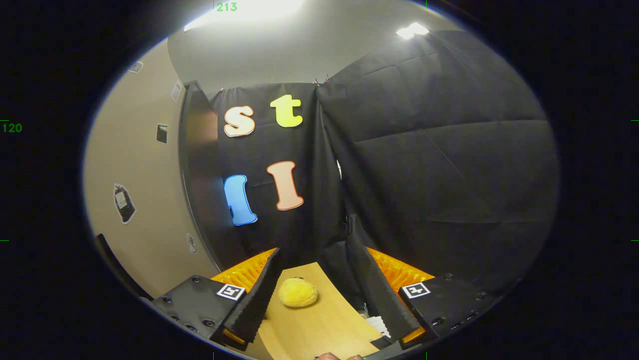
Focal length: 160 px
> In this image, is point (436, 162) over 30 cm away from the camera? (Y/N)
Y
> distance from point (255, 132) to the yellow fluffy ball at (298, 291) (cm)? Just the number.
94.9
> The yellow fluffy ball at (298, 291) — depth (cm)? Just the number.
48.0
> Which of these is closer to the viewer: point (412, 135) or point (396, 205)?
point (412, 135)
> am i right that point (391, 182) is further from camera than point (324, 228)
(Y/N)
N
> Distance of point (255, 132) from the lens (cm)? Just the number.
84.7
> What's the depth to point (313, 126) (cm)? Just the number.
98.5
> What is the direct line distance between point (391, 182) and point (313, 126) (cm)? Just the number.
63.8
